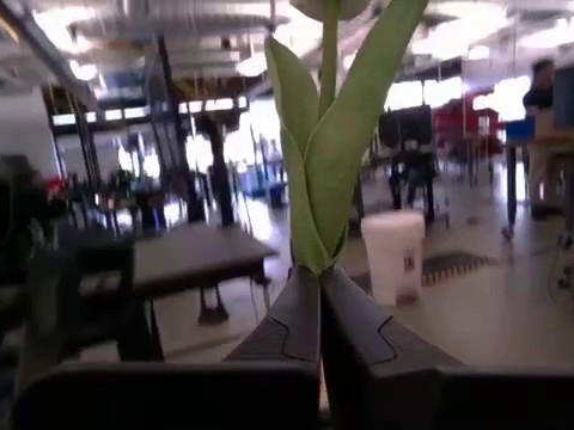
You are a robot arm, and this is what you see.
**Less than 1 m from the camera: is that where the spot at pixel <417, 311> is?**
no

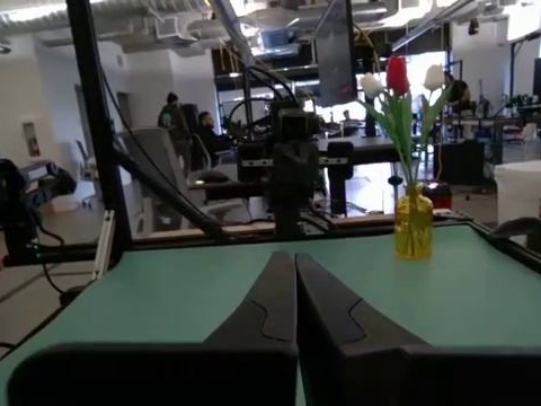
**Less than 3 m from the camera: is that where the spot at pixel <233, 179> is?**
yes

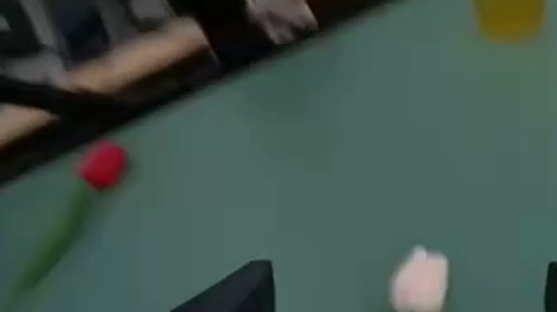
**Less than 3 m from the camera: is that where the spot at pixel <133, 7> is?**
yes

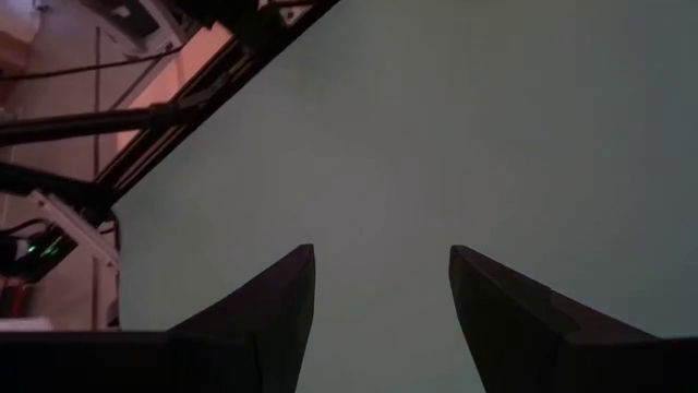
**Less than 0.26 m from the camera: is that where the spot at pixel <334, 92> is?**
no

